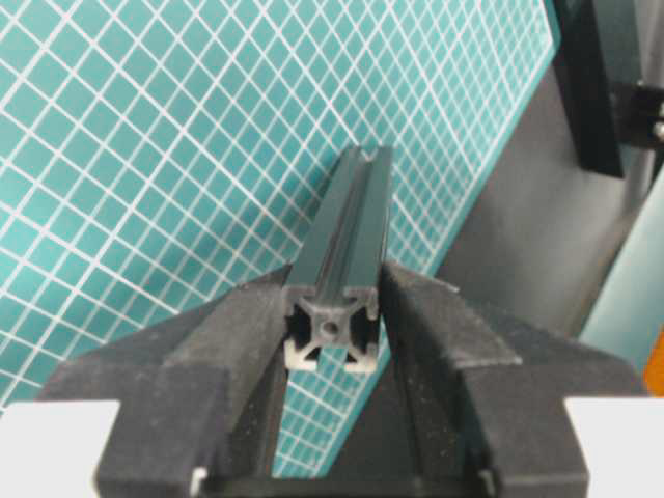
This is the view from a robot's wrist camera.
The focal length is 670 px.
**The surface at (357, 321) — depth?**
13.7 centimeters

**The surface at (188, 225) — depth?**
20.9 centimeters

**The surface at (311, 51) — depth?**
22.1 centimeters

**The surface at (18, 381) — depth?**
18.3 centimeters

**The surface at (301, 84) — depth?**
22.3 centimeters

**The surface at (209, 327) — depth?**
10.4 centimeters

